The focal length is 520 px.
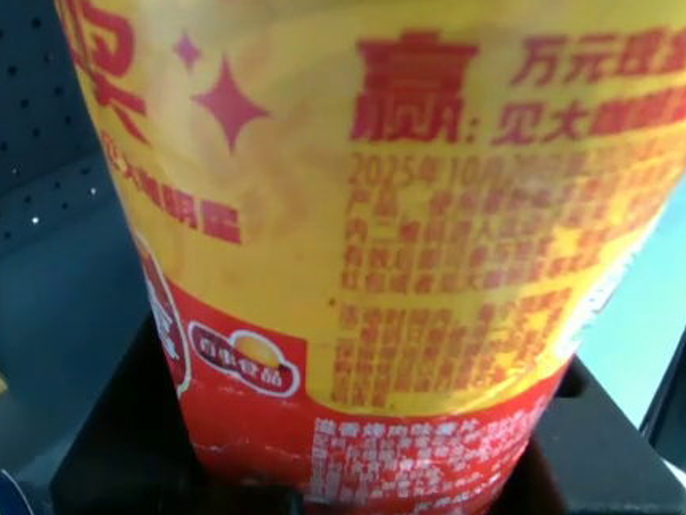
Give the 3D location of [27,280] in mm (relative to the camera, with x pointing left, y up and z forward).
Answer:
(235, -17, 365)

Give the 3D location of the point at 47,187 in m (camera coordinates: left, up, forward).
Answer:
(0.234, 0.055, 0.389)

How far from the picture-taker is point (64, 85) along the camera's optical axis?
1.185 feet

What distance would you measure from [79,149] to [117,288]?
0.119 m

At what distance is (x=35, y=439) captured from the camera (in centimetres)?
30.1

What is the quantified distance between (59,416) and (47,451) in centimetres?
2.3

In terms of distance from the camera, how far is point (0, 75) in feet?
1.073

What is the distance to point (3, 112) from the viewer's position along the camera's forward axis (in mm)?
341

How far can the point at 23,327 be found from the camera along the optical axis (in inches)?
13.52

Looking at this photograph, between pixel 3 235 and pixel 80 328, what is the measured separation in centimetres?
10.4

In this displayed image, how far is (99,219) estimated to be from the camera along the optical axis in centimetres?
40.7

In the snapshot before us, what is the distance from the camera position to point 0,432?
0.299 metres

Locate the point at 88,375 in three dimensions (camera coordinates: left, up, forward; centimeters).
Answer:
(17.2, -7.9, 33.4)

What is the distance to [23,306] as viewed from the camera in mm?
352

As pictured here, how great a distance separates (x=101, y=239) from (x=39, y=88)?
11.8 centimetres

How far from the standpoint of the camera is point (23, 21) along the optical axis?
1.049 ft
